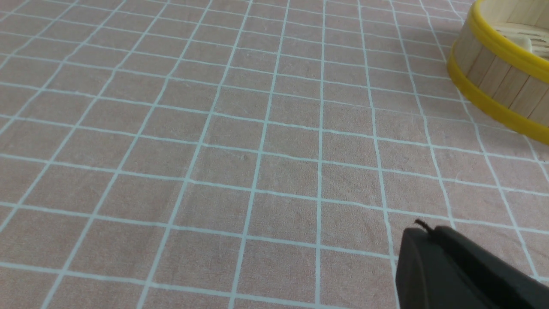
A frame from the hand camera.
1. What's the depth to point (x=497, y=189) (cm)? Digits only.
31.4
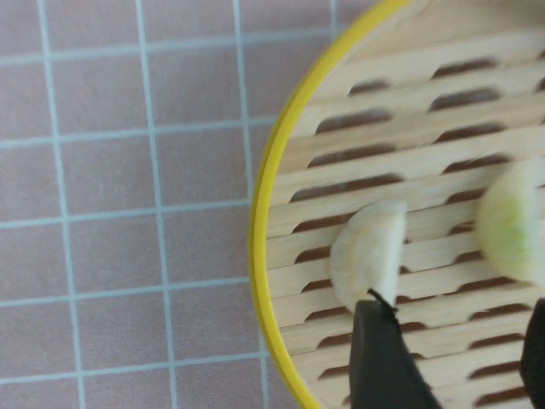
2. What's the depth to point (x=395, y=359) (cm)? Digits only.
9.2
